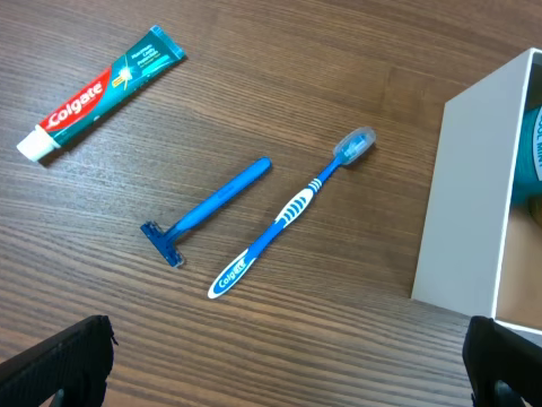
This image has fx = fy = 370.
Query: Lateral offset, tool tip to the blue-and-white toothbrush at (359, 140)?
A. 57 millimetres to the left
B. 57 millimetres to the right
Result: B
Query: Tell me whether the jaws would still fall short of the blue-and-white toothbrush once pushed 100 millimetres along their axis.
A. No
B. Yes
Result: B
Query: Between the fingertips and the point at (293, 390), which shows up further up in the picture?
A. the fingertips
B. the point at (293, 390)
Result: A
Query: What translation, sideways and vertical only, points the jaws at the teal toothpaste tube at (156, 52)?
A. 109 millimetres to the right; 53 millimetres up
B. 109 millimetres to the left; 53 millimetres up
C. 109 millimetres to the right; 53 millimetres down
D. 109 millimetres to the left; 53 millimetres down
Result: B
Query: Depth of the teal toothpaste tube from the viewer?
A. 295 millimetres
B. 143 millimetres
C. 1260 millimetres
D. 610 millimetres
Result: A
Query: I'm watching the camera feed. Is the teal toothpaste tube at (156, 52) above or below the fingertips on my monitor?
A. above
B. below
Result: A
